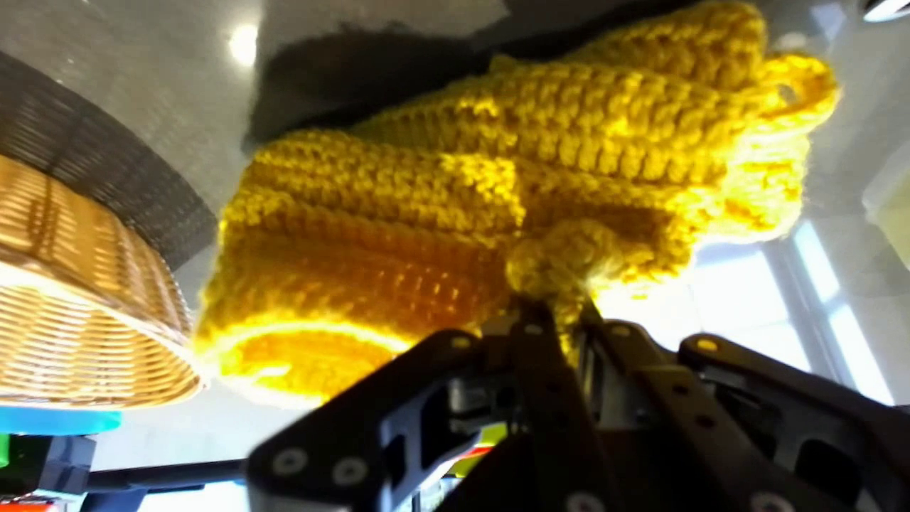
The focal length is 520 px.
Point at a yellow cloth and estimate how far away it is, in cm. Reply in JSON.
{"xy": [542, 183], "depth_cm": 15.5}
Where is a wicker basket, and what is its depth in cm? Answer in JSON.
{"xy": [71, 358], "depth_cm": 31.1}
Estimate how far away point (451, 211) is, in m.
0.161
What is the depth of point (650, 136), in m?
0.146
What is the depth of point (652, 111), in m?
0.144
